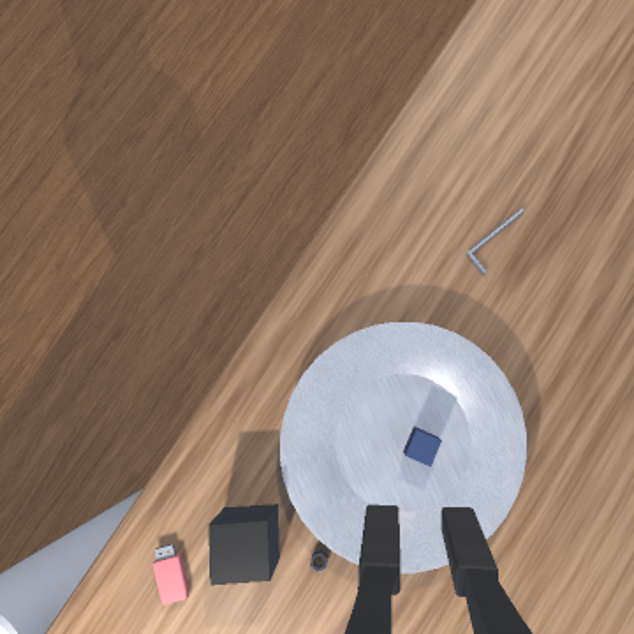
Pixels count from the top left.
- Based on the wrist camera, what up or down move of the end effector aligns it with the cube at [243, 545]?
- Down 10.8 cm.
- The cube at [421, 446], left or right of the fingertips, and how much?
- Right 1.5 cm.
- For pointing straight at the nut, is the needed shift up or down in the camera frame?
- Down.
